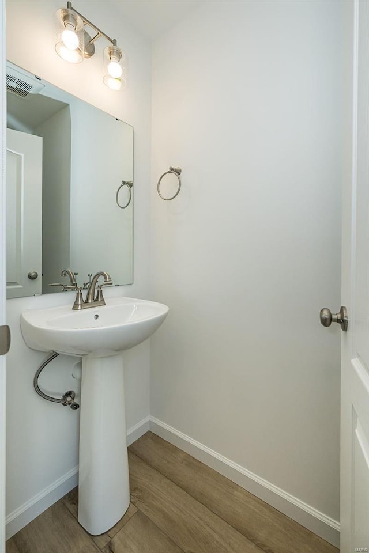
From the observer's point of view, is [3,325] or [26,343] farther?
[26,343]

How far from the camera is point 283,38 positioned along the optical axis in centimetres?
109

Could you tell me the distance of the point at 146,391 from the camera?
1.68m

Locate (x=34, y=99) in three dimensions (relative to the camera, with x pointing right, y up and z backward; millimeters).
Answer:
(-651, 766, -1080)

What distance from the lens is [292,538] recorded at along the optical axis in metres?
1.05

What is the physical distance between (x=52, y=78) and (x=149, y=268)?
3.51 ft

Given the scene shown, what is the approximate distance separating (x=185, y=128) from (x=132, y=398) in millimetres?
1675

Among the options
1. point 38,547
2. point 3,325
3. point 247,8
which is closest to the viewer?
point 3,325

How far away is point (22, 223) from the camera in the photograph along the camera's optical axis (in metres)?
1.07

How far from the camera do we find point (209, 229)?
4.47 ft

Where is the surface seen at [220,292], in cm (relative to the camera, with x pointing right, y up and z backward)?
(19, -9, -134)

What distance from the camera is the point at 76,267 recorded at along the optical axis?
4.17 feet

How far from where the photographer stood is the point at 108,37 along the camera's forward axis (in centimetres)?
121

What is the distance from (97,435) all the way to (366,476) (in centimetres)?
97

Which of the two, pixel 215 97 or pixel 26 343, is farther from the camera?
pixel 215 97

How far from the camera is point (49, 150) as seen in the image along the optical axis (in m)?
1.14

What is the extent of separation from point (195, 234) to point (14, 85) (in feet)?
3.34

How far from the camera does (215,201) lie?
52.3 inches

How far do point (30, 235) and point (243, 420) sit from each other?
1.36 metres

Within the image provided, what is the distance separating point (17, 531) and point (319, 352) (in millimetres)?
1487

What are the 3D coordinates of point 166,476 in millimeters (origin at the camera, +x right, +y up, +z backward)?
(-95, -1078, -1345)

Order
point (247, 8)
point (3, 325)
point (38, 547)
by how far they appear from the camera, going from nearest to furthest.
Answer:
point (3, 325) → point (38, 547) → point (247, 8)
